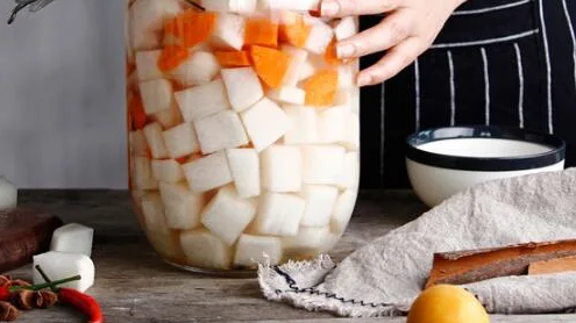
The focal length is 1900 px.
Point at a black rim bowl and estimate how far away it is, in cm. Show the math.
Pixel: (484, 160)
Edge pixels: (406, 146), (563, 151)
Span in the image = sqrt((563 - 406)**2 + (151 - 146)**2) = 157 px
True span ~ 11.8 cm
Depth = focal length * true span / span in the image = 1900 * 11.8 / 157 = 142.8 cm
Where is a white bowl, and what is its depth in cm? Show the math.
Pixel: (476, 157)
Edge pixels: (406, 166), (563, 146)
Span in the image = sqrt((563 - 406)**2 + (166 - 146)**2) = 158 px
True span ~ 11.9 cm
Depth = focal length * true span / span in the image = 1900 * 11.9 / 158 = 143.1 cm
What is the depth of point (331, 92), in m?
1.30
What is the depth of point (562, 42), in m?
1.63
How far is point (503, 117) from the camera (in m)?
1.63
